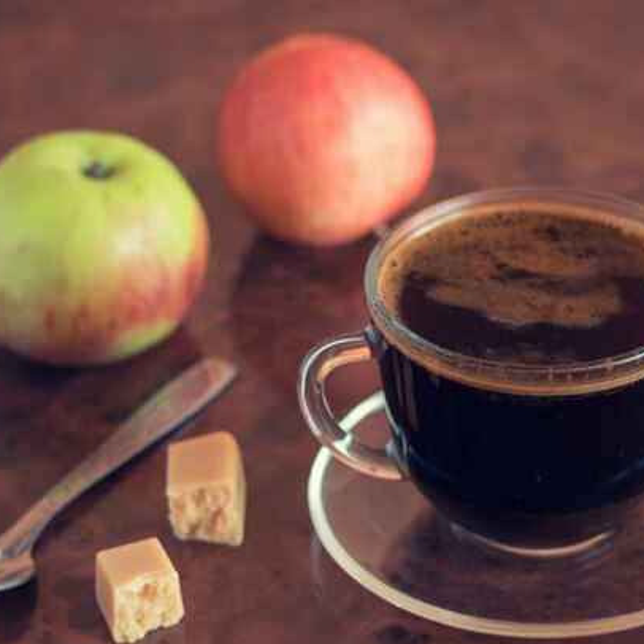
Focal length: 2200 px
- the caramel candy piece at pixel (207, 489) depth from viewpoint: 24.3 in
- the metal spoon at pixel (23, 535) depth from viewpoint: 24.6 in
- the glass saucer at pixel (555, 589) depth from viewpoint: 23.5 in
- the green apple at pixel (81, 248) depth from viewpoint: 26.7 in
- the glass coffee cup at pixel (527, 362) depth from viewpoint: 22.5 in
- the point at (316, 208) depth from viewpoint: 29.0 in
